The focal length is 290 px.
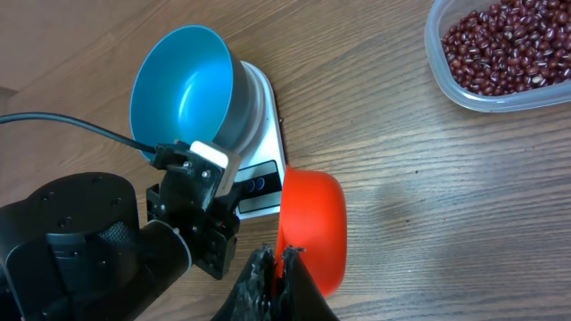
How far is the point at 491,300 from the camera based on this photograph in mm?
254

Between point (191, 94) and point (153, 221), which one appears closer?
point (153, 221)

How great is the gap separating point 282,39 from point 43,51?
0.620 meters

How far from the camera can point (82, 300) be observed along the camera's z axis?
17.8cm

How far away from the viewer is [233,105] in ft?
0.982

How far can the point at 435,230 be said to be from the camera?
28.2cm

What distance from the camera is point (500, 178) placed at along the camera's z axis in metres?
0.263

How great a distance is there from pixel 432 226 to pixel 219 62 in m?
0.312

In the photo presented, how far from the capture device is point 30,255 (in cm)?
14.5

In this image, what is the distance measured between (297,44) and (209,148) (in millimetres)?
219

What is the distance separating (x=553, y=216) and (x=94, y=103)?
749mm

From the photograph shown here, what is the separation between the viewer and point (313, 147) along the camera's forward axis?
1.169 feet

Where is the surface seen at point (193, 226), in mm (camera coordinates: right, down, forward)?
(-81, 61, 262)

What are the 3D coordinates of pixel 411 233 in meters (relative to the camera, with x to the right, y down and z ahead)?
(0.130, 0.075, 0.292)

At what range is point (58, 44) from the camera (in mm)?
648

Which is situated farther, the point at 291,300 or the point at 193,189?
the point at 193,189

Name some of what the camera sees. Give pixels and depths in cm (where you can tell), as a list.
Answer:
- scale [263, 160]: 36.1 cm
- bowl [183, 85]: 40.3 cm
- orange-red scoop [312, 227]

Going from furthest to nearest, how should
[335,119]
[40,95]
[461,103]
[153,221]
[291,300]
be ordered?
1. [40,95]
2. [335,119]
3. [153,221]
4. [461,103]
5. [291,300]
